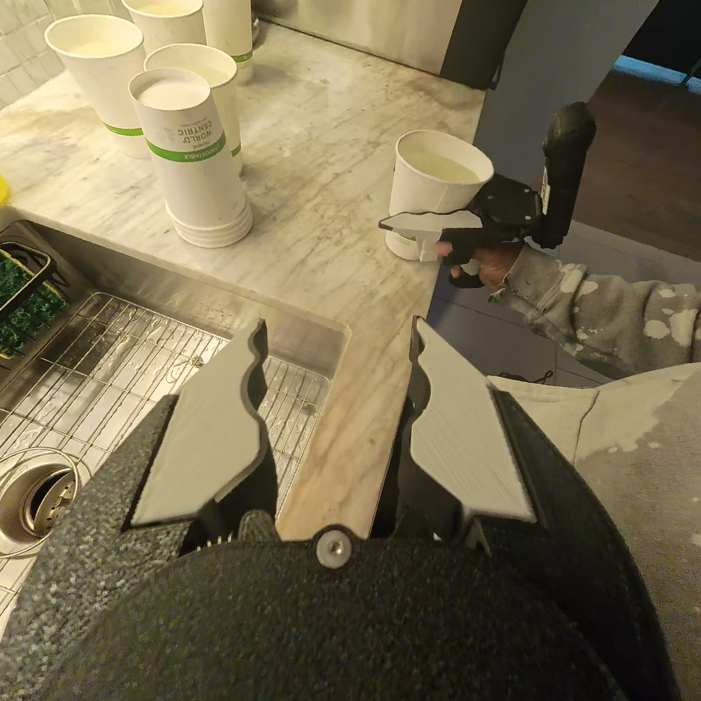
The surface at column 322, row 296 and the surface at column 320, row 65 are 51 cm apart.
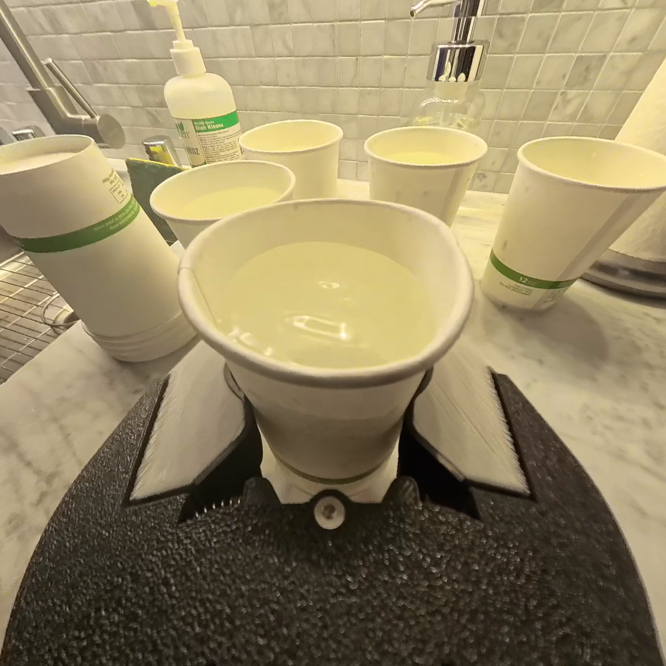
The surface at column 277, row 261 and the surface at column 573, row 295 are 28 cm apart.
